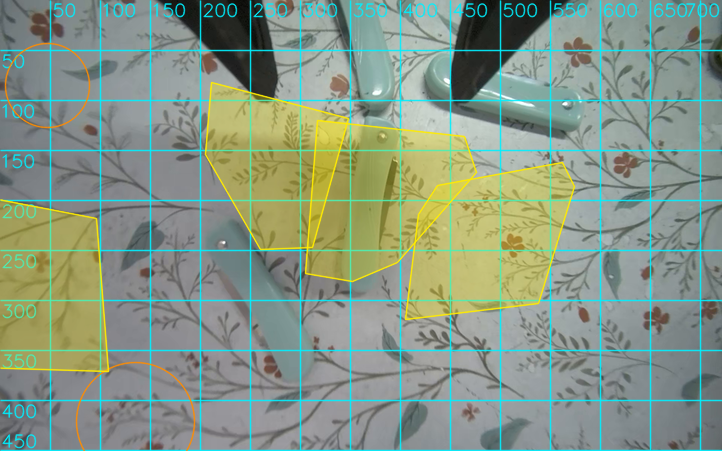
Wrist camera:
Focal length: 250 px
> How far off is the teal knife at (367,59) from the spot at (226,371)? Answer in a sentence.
The real-world distance between the spot at (226,371) and the teal knife at (367,59) is approximately 201 millimetres.
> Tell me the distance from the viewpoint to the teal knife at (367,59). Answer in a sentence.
From where the picture was taken, the teal knife at (367,59) is about 156 millimetres away.
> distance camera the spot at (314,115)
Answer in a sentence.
The spot at (314,115) has a depth from the camera of 159 millimetres.
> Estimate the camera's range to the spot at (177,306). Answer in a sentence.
Relative to the camera, the spot at (177,306) sits at a depth of 156 millimetres.
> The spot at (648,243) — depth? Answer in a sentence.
The camera's distance to the spot at (648,243) comes out to 165 millimetres.
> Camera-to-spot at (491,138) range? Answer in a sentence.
The spot at (491,138) is at a depth of 162 millimetres.
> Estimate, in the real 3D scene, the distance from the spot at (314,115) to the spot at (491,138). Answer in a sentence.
The segment joining the spot at (314,115) and the spot at (491,138) has a length of 114 millimetres.
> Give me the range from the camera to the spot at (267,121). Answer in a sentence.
In this image, the depth of the spot at (267,121) is roughly 158 millimetres.
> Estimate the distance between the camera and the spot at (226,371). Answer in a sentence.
By my estimate, the spot at (226,371) is 157 millimetres from the camera.
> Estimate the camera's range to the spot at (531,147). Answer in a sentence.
The depth at the spot at (531,147) is 163 millimetres.
